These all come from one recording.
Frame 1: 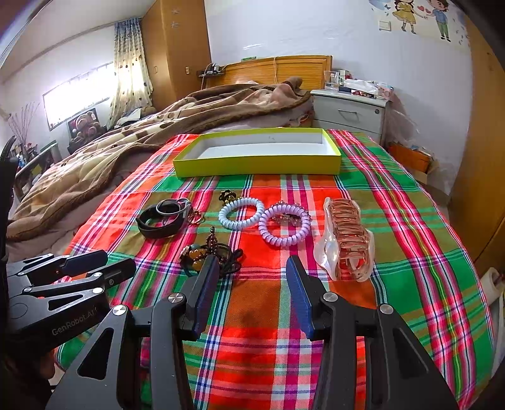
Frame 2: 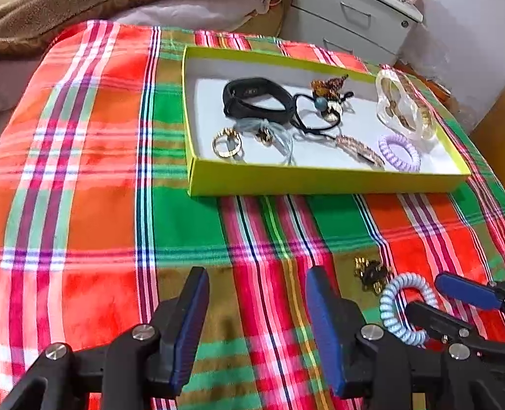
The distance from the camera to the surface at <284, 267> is 0.176 metres.
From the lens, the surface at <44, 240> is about 0.142 metres away.
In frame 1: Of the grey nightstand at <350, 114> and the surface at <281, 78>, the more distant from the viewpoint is the surface at <281, 78>.
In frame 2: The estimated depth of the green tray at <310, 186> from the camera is 0.205 metres.
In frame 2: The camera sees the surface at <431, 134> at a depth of 0.286 metres.
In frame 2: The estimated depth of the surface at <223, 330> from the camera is 0.148 metres.
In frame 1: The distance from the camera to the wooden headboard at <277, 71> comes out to 1.257 metres.
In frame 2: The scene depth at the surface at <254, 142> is 0.232 metres.
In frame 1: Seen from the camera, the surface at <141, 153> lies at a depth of 0.537 metres.
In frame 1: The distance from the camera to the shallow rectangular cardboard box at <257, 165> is 0.293 metres.
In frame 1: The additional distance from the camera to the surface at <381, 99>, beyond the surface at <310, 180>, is 0.441 metres.
